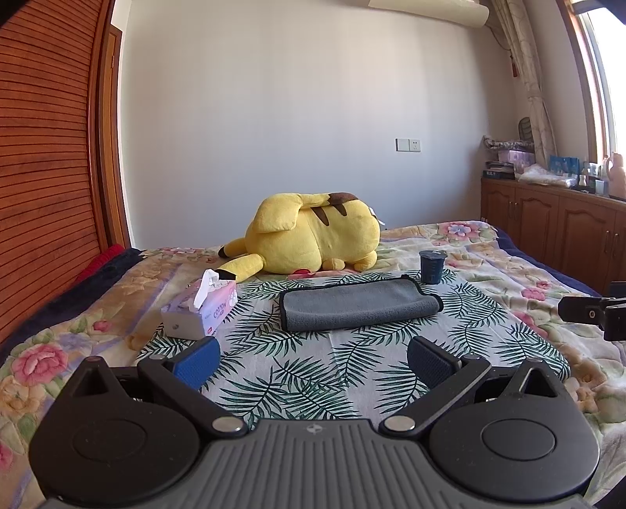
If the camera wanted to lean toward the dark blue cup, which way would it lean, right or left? Right
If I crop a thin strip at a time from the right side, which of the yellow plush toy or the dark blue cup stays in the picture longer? The yellow plush toy
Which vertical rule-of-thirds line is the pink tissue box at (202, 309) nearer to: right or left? Left
